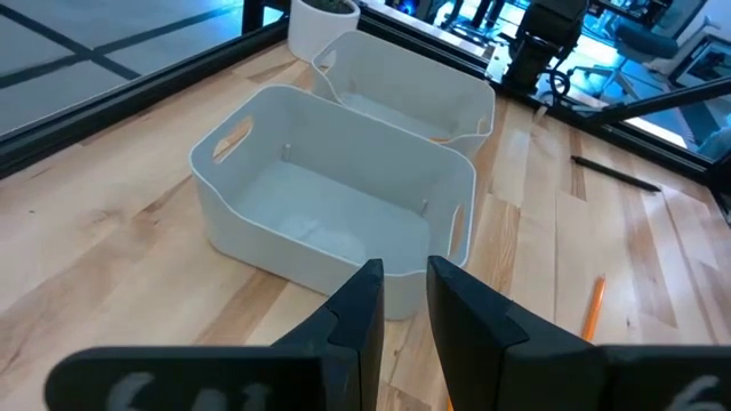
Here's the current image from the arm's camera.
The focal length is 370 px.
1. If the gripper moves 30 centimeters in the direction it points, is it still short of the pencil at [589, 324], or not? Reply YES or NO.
NO
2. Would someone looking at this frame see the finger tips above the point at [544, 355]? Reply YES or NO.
YES
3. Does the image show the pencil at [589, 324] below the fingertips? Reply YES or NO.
YES
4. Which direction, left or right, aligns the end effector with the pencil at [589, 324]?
right
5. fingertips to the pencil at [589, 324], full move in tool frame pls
right 19.1 centimeters; down 15.8 centimeters; forward 18.3 centimeters
